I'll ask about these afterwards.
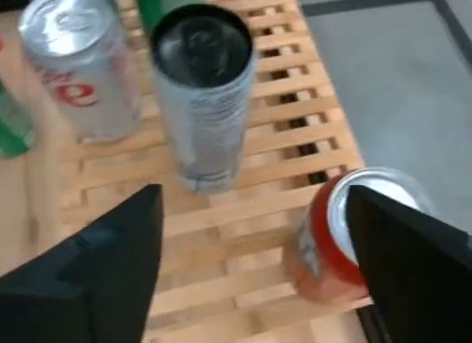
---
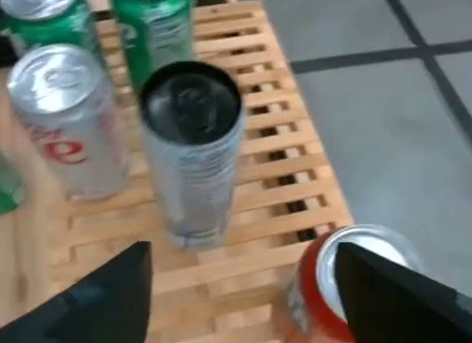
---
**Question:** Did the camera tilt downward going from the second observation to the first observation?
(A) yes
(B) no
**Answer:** (A) yes

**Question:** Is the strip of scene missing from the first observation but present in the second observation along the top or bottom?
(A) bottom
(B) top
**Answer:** (B) top

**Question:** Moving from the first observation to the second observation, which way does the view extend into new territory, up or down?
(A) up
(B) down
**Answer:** (A) up

